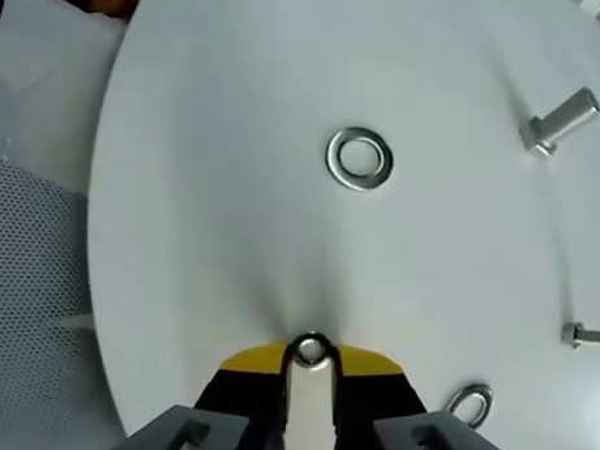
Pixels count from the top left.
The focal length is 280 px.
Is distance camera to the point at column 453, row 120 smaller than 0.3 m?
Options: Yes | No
Yes
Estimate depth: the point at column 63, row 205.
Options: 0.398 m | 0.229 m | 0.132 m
0.132 m
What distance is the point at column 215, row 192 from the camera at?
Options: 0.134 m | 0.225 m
0.134 m
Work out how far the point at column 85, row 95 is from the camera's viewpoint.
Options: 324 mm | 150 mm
150 mm
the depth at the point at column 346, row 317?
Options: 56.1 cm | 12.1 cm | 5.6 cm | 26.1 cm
12.1 cm
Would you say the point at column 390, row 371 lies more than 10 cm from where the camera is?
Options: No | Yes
No
